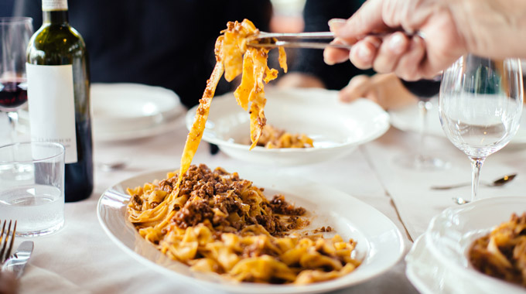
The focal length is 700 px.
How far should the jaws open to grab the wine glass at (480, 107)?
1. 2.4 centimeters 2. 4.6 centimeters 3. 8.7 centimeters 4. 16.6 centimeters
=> 3
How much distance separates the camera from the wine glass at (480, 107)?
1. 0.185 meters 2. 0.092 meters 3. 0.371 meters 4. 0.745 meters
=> 4
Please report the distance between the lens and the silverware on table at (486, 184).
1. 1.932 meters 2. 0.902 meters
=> 2
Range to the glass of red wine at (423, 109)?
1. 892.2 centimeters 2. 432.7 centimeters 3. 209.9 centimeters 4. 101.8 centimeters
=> 4
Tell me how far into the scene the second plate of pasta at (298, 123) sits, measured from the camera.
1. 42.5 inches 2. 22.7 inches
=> 1
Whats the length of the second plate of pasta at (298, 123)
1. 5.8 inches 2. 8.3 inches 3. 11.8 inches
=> 3
